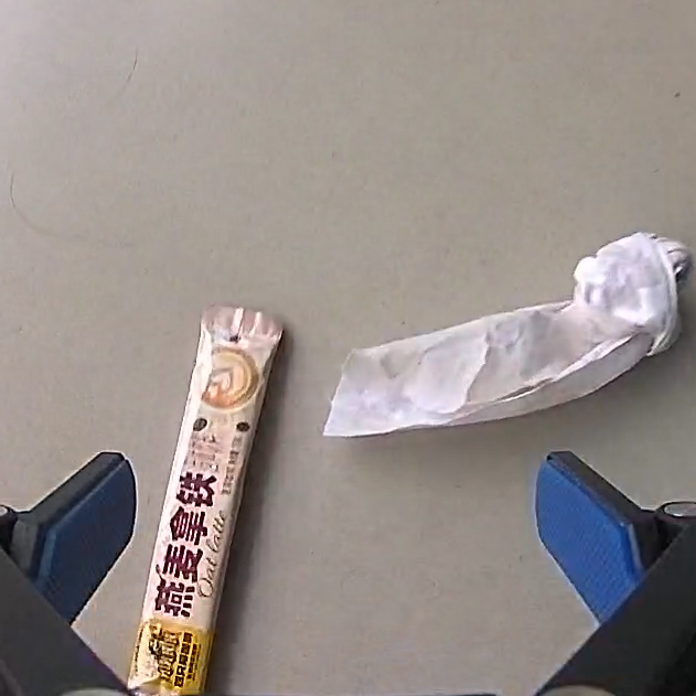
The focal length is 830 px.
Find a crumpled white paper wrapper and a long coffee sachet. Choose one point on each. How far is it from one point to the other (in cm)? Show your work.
Crumpled white paper wrapper: at (512, 357), depth ≈ 27.7 cm
Long coffee sachet: at (211, 506), depth ≈ 27.0 cm
Offset in the image plane ≈ 11.4 cm
Depth offset = 27.7 − 27.0 = 0.7 cm
Total distance = √(offset in the image plane² + depth offset²) = √(11.4² + 0.7²) = 11.4 cm
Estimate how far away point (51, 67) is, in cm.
33.0
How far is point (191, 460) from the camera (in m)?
0.28
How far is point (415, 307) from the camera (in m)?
0.31
